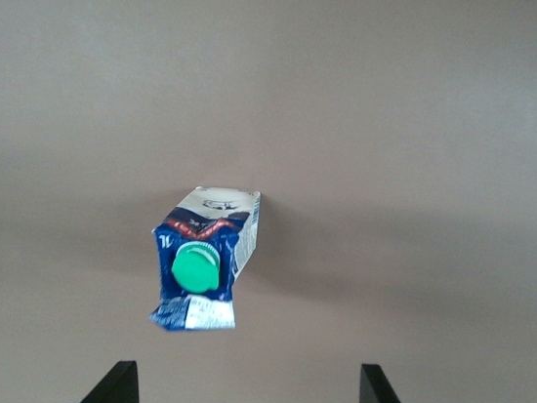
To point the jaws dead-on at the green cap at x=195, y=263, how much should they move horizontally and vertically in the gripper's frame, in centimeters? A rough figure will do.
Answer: left 4 cm, up 3 cm
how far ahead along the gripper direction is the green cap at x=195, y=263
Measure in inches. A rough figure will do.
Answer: approx. 4 in
